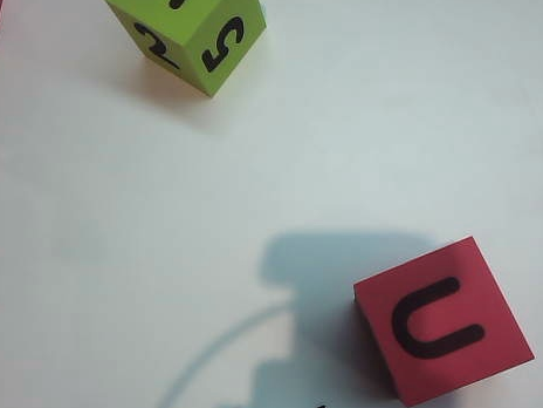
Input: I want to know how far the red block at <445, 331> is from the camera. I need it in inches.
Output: Around 7.8 in.
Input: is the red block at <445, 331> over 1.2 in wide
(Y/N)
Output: Y
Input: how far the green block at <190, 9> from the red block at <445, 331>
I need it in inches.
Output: Approximately 7.1 in.
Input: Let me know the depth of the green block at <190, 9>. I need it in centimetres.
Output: The depth is 24.7 cm.
